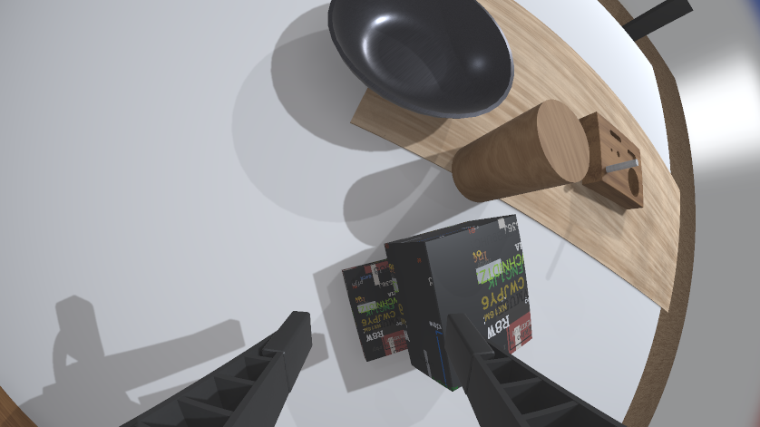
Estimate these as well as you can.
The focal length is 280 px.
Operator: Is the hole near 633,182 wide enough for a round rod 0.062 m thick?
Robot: no
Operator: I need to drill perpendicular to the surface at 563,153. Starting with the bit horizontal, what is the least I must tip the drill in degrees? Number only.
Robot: 90
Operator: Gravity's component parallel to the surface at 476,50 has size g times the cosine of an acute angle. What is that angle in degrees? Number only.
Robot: 44
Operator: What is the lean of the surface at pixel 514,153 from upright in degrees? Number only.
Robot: 0
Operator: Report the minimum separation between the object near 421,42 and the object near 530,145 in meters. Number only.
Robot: 0.012
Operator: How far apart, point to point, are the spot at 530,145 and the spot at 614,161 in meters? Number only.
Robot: 0.214
